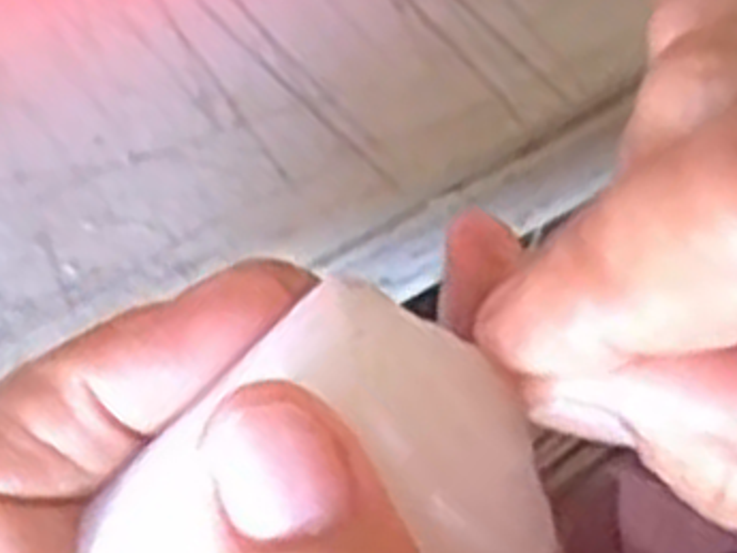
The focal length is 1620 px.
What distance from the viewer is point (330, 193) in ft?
0.83

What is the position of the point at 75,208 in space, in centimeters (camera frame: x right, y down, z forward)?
(-4.5, -1.0, 24.8)

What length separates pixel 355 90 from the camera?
10.26 inches

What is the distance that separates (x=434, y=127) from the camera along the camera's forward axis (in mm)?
260

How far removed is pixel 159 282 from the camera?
0.807ft

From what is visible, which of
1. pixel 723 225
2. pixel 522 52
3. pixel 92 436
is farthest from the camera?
pixel 522 52

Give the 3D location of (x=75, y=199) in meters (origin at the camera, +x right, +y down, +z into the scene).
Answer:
(-0.045, -0.012, 0.249)

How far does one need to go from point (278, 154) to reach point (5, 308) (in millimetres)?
49

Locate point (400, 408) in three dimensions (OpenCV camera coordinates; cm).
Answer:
(0.3, 1.4, 16.8)

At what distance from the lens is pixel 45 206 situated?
0.813ft

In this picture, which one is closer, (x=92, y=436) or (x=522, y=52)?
(x=92, y=436)

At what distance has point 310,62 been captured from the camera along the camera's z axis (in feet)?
0.86

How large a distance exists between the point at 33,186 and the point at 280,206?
0.127 feet

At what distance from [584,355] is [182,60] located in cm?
11.3

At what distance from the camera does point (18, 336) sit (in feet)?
0.79

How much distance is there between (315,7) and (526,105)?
3.8 cm

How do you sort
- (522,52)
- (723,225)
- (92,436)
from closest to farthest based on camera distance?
(723,225) → (92,436) → (522,52)

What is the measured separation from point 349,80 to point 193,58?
1.00 inches

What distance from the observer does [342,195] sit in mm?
255

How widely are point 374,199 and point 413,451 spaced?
0.09 meters

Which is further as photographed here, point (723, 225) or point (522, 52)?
point (522, 52)

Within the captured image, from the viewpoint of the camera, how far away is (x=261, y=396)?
16.1cm
